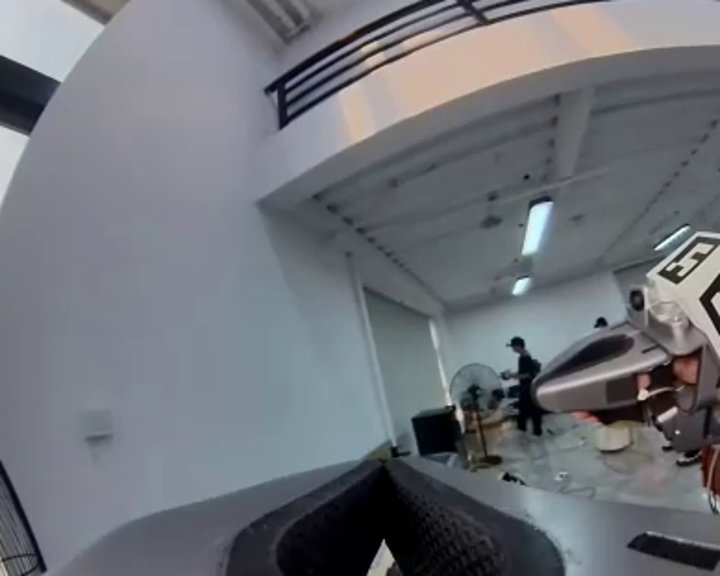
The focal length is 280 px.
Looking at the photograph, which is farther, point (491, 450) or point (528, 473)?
point (491, 450)

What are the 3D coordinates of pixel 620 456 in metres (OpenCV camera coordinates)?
(2.788, 1.718, 1.953)

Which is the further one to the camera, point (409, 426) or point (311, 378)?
point (409, 426)

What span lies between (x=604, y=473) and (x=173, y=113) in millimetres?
4344

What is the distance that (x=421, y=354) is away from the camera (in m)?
4.097

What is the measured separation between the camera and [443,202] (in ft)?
7.993

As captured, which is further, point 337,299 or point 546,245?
point 546,245

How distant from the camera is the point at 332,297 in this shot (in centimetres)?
212.0

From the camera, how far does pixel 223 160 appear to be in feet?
4.931

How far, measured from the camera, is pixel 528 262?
4.141m

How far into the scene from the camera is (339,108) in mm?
1497

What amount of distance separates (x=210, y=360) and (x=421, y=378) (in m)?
3.202

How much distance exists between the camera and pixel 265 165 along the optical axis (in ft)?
5.601

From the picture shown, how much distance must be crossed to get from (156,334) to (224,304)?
0.363 meters

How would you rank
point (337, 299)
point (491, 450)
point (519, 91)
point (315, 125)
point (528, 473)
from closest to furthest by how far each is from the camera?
point (519, 91) → point (315, 125) → point (337, 299) → point (528, 473) → point (491, 450)

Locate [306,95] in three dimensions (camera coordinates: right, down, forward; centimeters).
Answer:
(-41.3, -147.2, 194.8)

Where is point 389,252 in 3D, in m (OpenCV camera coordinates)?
(0.337, -0.407, 3.205)

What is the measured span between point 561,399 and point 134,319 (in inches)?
45.53

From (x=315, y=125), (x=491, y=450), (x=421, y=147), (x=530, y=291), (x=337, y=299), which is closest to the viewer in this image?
(x=315, y=125)

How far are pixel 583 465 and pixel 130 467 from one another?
370.2 cm

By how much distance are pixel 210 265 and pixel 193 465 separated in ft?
2.775

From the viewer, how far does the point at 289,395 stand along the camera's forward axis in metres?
1.375

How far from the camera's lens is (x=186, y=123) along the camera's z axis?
1308 mm
